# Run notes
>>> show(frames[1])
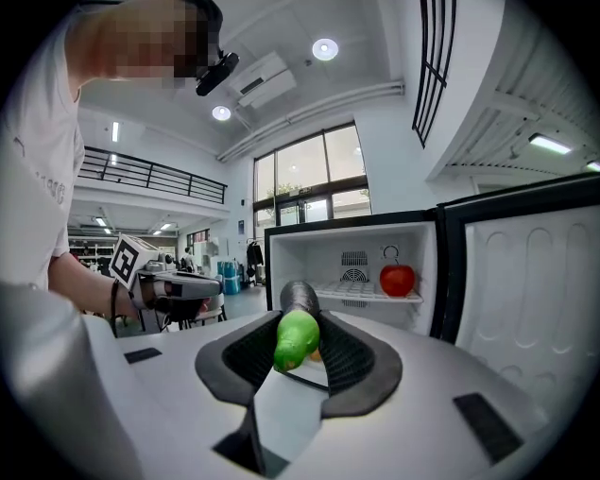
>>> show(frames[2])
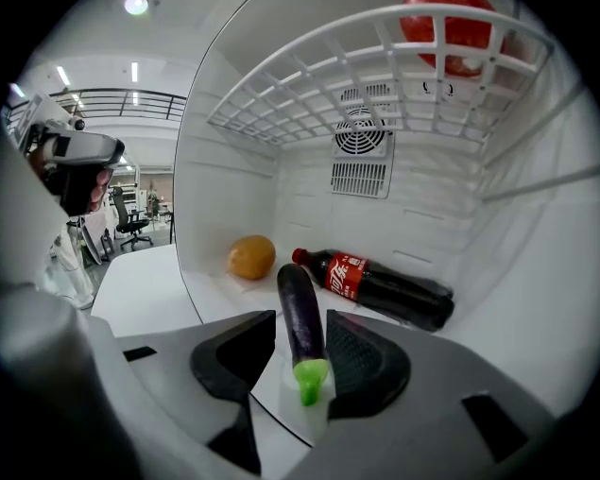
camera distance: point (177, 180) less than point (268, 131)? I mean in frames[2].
yes
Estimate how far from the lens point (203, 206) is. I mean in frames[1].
3.94 m
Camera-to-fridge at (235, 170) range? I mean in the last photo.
0.23 m
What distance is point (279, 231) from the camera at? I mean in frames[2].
0.33 m
